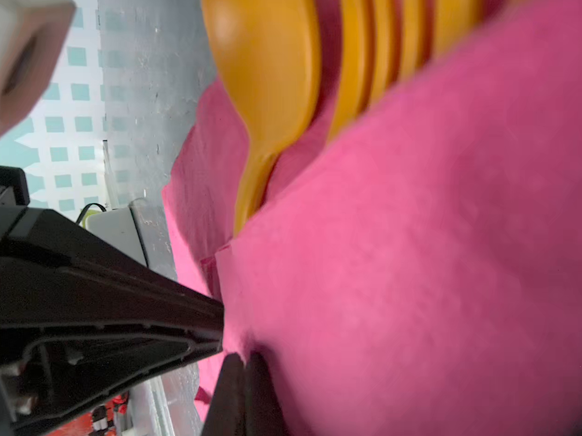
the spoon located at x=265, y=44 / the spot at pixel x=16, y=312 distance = 9 cm
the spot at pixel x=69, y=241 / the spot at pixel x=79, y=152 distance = 62 cm
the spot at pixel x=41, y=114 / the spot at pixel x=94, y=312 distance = 62 cm
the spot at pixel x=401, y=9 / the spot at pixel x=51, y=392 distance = 14 cm
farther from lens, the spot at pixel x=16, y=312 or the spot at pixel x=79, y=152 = the spot at pixel x=79, y=152
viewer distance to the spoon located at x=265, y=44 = 6 cm
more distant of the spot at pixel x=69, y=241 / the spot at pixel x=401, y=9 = the spot at pixel x=69, y=241
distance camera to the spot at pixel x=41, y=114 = 51 cm
